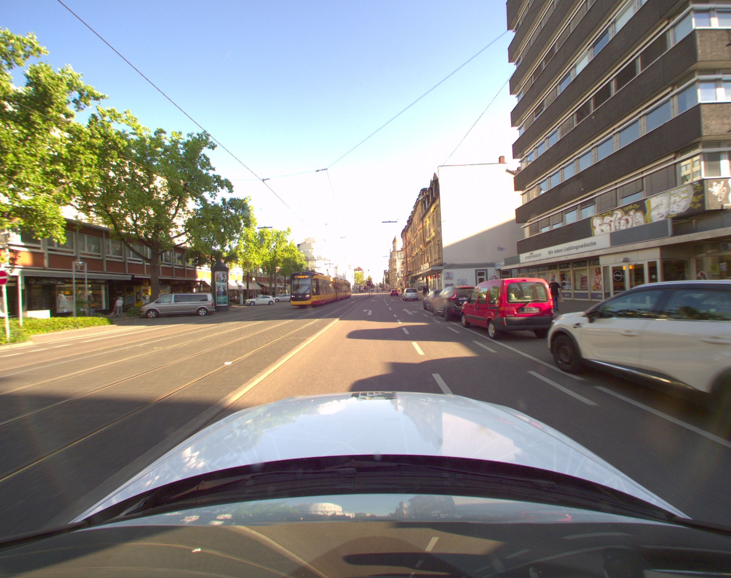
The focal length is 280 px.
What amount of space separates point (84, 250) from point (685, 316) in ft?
114

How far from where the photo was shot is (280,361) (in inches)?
253

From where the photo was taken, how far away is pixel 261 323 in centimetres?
1557

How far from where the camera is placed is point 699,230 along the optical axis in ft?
37.9

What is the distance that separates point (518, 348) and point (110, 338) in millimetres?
18143

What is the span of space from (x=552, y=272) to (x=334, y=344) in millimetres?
20931

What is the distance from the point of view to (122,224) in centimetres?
2299

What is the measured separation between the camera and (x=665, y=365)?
10.4ft

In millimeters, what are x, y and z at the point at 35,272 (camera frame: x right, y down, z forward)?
(-23760, -1146, 20328)

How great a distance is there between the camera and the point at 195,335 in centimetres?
1216

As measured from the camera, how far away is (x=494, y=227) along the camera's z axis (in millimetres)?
32186

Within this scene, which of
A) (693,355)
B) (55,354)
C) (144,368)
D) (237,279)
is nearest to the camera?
(693,355)

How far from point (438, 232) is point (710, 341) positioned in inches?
1267

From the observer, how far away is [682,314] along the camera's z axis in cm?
333

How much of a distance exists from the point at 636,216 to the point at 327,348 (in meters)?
16.7

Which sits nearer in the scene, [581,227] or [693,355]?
[693,355]

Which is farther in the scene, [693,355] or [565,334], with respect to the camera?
[565,334]

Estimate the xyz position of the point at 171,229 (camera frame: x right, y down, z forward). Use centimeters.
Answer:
(-1718, -524, 2479)

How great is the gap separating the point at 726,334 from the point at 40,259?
108 ft

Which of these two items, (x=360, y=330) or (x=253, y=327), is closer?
(x=360, y=330)

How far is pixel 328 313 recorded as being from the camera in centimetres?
2061

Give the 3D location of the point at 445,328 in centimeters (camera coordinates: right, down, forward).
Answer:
(324, 158, 1109)

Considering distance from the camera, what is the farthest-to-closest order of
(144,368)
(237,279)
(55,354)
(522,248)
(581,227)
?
(237,279)
(522,248)
(581,227)
(55,354)
(144,368)
